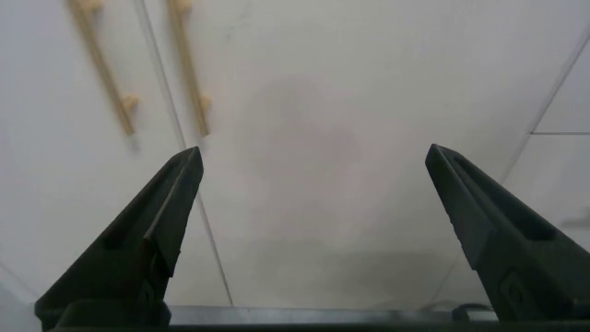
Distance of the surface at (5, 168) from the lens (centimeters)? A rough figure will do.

35 centimeters

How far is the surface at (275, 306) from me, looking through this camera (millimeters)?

612 millimeters

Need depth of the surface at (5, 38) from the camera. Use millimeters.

252 millimeters

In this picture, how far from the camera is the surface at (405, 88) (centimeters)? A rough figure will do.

28 centimeters

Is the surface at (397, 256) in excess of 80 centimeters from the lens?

Nope

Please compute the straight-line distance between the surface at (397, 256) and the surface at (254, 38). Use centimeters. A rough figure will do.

39 centimeters

